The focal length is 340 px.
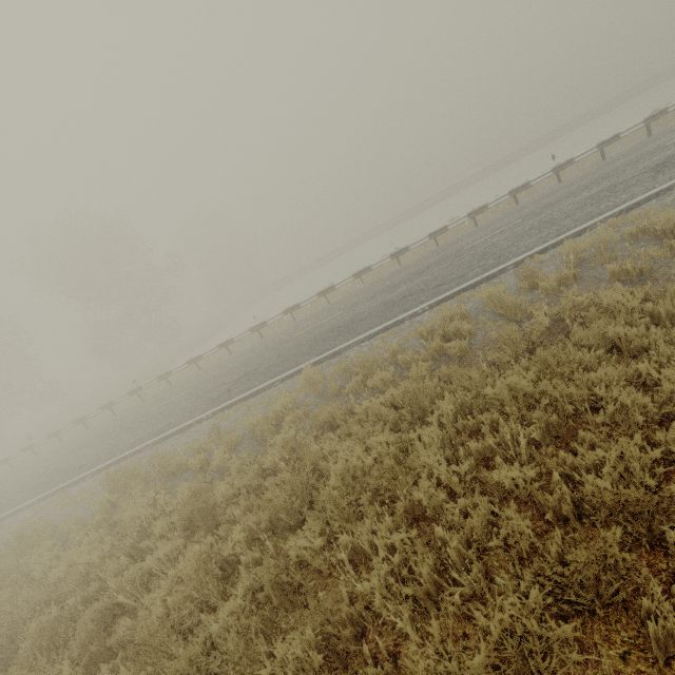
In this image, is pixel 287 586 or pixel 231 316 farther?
pixel 231 316

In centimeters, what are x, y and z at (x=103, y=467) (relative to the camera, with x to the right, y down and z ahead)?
(-784, 437, 1132)

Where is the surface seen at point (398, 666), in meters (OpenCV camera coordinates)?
(0.52, 2.81, 2.89)

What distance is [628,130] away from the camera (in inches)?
574

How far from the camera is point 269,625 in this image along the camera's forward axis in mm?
3762

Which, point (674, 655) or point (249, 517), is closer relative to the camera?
point (674, 655)

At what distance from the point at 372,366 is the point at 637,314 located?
4.34 metres

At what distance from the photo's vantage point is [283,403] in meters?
7.84

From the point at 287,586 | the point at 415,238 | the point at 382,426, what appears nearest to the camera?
the point at 287,586

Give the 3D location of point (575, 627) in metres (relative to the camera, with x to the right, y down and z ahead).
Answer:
(1.81, 2.20, 2.56)

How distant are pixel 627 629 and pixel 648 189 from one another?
1084 centimetres

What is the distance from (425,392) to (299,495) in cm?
263

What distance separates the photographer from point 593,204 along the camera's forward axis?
9984mm

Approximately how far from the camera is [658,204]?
8.22m

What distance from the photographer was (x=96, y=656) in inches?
175

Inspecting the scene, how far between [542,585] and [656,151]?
49.5ft

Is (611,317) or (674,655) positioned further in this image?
(611,317)

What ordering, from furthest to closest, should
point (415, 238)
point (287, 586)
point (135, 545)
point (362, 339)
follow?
point (415, 238), point (362, 339), point (135, 545), point (287, 586)

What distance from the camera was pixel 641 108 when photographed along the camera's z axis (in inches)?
1176

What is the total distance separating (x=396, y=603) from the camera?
3250 mm

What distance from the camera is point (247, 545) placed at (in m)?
5.09
